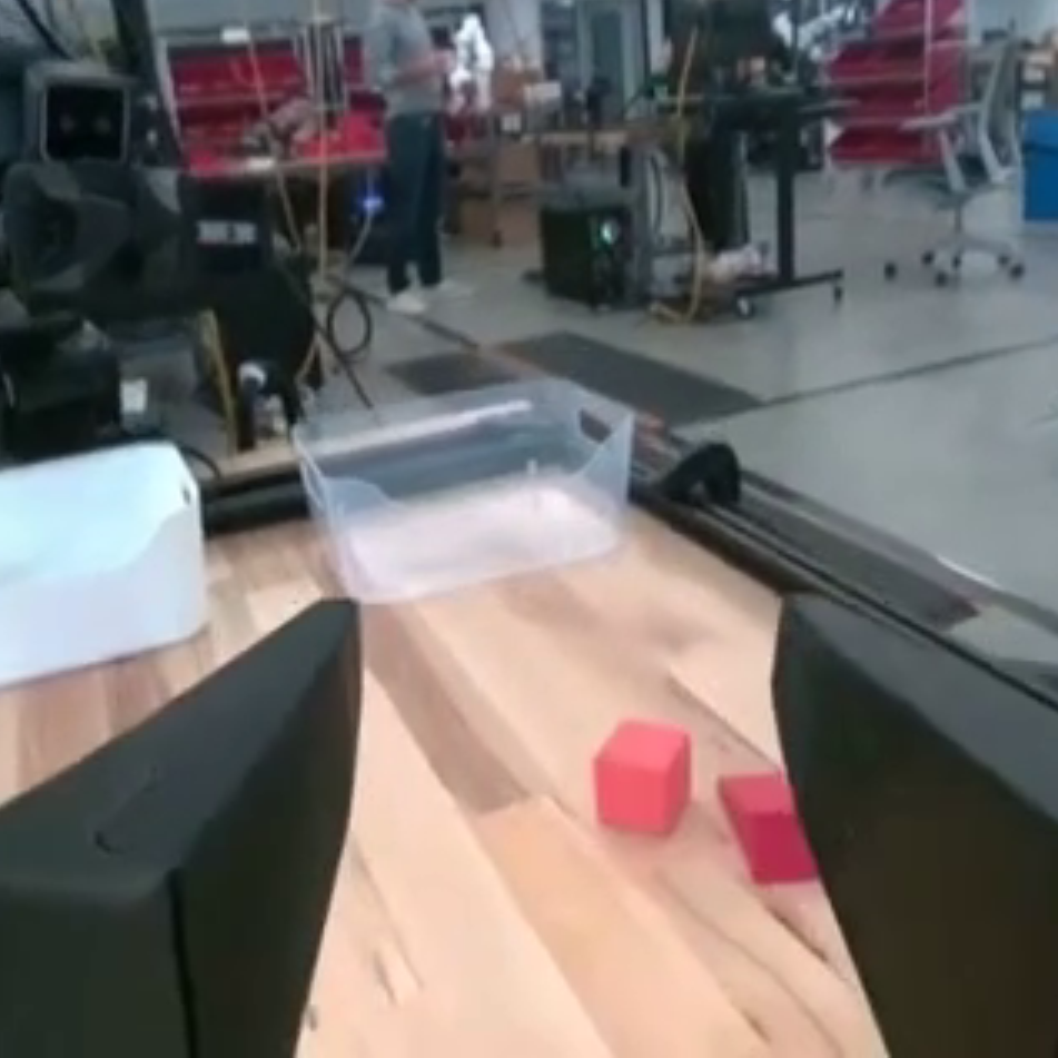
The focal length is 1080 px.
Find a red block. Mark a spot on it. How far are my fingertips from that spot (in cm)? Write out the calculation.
Where the fingertips would meet: at (573, 652), depth ≈ 10.9 cm
Red block: at (645, 755), depth ≈ 42.7 cm
Forward = object depth − fingertip depth = 42.7 − 10.9 = 31.8 cm
Right of the fingertips ≈ 5.9 cm
Down from the fingertips ≈ 9.5 cm
Distance = √(forward² + right² + down²) = √(31.8² + 5.9² + 9.5²) = 33.7 cm
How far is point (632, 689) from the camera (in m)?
0.531
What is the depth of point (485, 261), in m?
5.957
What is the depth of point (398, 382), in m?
4.155
